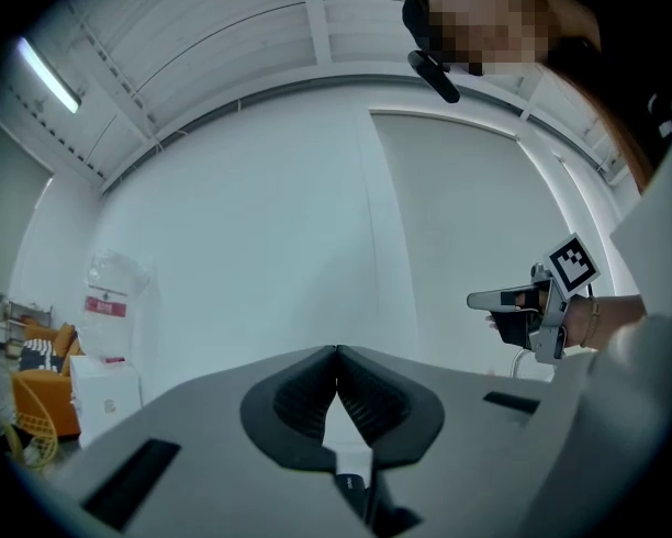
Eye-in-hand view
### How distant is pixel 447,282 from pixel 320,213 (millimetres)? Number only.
544

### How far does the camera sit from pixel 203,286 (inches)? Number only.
22

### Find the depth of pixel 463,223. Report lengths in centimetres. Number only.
61

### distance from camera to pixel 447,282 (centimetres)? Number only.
54

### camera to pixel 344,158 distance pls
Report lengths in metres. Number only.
0.73

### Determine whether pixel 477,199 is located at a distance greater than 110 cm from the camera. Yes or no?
no

